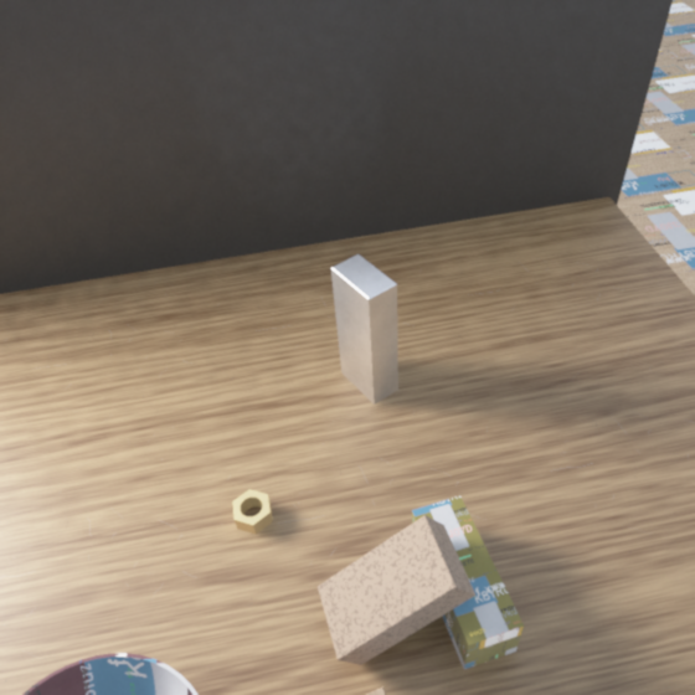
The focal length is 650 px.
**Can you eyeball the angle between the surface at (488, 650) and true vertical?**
0 degrees

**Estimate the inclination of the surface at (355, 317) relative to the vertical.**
0 degrees

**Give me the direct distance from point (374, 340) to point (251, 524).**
15.9 centimeters

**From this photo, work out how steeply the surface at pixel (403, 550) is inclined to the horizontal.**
34 degrees

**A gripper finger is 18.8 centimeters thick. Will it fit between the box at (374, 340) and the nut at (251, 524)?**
no

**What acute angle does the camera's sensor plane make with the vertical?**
45 degrees

